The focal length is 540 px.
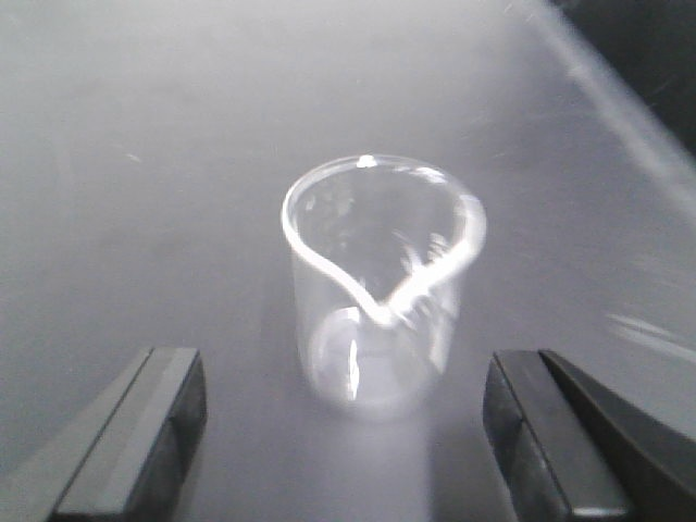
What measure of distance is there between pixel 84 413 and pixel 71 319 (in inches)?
3.30

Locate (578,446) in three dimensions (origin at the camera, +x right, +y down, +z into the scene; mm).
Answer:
(36, 32, 85)

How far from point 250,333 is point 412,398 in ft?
0.162

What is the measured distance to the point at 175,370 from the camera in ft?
0.342

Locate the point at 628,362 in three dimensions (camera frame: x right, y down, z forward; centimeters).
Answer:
(8.7, 3.7, 16.8)

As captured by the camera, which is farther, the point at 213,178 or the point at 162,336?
the point at 213,178

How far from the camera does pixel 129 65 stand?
0.986 ft

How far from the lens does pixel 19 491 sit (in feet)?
0.232

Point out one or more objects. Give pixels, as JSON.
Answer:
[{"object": "beaker", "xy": [375, 294]}]

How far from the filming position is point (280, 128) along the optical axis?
248 millimetres

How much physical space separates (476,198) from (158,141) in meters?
0.142

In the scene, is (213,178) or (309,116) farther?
(309,116)

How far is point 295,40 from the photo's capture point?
1.076ft

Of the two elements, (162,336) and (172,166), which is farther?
(172,166)

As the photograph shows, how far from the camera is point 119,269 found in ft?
0.592

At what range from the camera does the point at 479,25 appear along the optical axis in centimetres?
37.0

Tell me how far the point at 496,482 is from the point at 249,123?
0.186 metres

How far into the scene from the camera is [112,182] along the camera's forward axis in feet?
0.715
